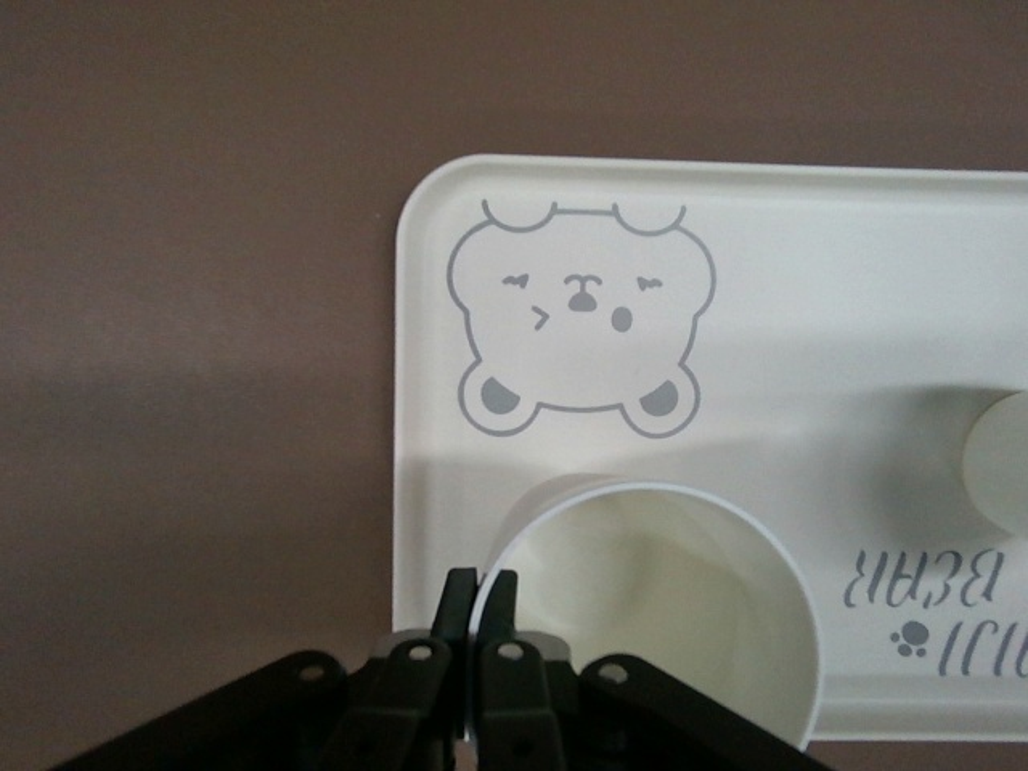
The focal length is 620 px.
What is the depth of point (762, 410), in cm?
24.5
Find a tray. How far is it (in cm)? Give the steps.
Pixel: (787, 341)
Edges: (395, 444), (960, 450)
Apparent size = √((960 − 395)² + (450 − 444)²) = 565 px
Actual size ≈ 22.5 cm
Depth = focal length × actual size ÷ apparent size = 620 × 22.5 ÷ 565 = 24.7 cm
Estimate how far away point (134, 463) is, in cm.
24.1
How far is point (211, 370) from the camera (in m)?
0.240
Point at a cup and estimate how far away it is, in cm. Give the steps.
Pixel: (998, 440)
Edges: (995, 403), (995, 522)
Apparent size = 522 − 403 = 119 px
Actual size ≈ 4.6 cm
Depth = focal length × actual size ÷ apparent size = 620 × 4.6 ÷ 119 = 24.0 cm
